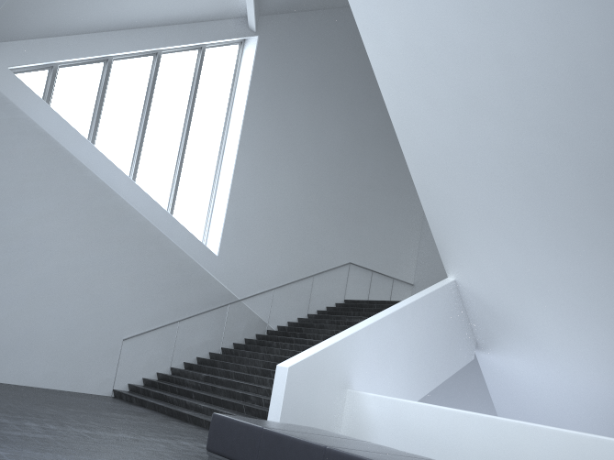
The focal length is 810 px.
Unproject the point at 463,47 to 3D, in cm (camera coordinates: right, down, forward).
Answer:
(227, -267, 1203)

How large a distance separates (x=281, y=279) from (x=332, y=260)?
86.5 inches

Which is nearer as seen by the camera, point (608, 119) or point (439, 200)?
point (608, 119)

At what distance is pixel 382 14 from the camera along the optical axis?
13.1m

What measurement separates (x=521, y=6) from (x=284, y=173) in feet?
39.0

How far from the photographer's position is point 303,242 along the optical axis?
884 inches

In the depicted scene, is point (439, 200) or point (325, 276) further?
point (325, 276)

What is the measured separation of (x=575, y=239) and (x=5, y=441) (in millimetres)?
8930

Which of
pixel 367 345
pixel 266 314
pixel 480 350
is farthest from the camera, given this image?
pixel 266 314

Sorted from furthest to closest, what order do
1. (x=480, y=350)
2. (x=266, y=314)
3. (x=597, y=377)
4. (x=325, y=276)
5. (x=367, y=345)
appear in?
1. (x=325, y=276)
2. (x=266, y=314)
3. (x=480, y=350)
4. (x=597, y=377)
5. (x=367, y=345)

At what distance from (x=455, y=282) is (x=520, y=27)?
7.52 meters

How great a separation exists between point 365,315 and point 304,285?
88.8 inches

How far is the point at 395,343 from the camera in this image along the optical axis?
15099mm

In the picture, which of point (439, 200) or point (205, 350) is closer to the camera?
point (439, 200)

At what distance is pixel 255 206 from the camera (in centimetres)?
2106

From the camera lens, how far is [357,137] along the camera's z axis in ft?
79.6

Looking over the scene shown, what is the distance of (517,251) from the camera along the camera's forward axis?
14545mm

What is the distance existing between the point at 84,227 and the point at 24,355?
2.96 metres

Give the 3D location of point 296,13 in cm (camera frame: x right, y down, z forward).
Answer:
(-28, -591, 2221)

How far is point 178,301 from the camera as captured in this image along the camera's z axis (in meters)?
19.1

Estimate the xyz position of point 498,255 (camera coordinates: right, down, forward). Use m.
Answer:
(3.50, 0.46, 15.15)

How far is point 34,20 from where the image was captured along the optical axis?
1563cm

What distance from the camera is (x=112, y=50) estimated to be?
17.7 meters
